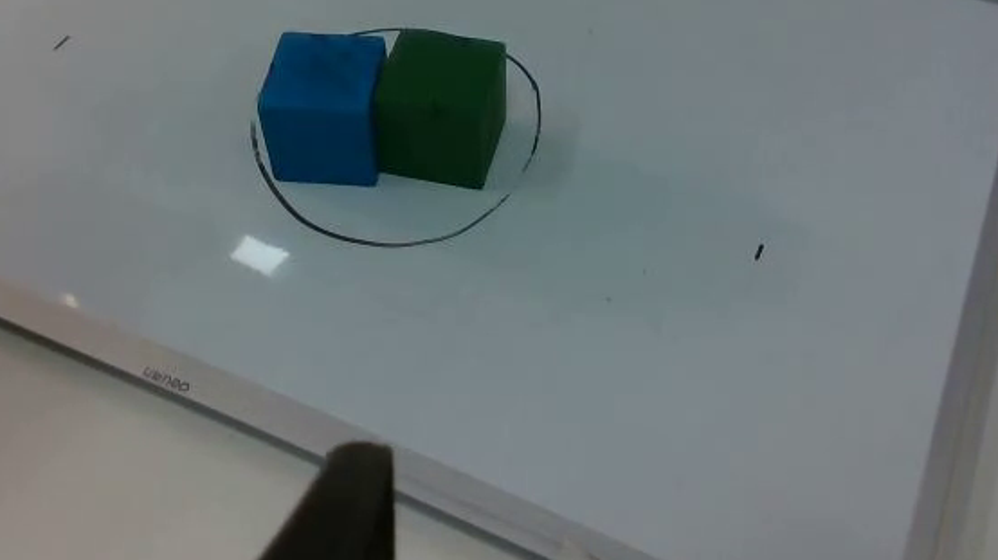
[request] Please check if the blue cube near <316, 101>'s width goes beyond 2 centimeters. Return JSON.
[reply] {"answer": true}
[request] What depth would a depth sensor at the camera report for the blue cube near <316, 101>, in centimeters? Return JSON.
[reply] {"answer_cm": 47}
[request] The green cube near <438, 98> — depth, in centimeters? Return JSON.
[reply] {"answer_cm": 47}
